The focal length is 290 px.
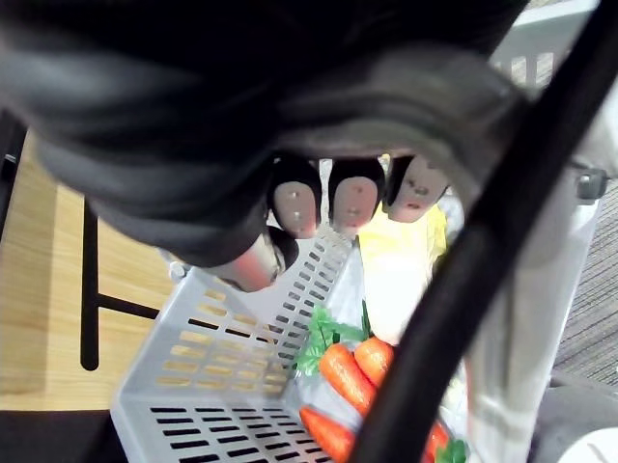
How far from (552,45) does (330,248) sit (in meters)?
0.240

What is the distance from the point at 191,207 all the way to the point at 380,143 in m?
0.046

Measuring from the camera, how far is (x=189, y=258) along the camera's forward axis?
0.254 feet

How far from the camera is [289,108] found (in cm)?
6.1

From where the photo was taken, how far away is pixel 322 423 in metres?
0.311

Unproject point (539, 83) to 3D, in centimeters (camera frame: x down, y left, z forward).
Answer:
(-9.5, -14.1, 17.1)

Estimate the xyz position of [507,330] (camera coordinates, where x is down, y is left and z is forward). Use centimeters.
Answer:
(2.6, -6.1, 8.6)

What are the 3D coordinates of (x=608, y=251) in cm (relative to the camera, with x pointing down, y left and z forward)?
(1.3, -47.0, 43.8)

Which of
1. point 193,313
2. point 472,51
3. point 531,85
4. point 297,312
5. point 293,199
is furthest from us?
point 297,312

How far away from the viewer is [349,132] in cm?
6.8

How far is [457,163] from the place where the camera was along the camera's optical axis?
0.070 m

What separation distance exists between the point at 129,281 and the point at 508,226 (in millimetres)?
367

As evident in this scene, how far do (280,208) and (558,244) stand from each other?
0.073 meters

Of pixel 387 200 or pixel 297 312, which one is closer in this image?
pixel 387 200

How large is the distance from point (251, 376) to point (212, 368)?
0.171ft

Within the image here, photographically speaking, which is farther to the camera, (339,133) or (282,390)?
(282,390)

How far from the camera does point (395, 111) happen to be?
62 millimetres

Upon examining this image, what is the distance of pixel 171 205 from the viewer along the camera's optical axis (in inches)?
2.36

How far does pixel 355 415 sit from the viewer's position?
30.7cm

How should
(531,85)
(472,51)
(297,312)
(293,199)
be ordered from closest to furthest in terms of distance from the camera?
(472,51) → (293,199) → (531,85) → (297,312)

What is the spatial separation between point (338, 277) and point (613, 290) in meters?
0.420

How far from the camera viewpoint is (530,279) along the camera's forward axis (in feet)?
0.241

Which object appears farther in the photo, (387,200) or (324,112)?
(387,200)
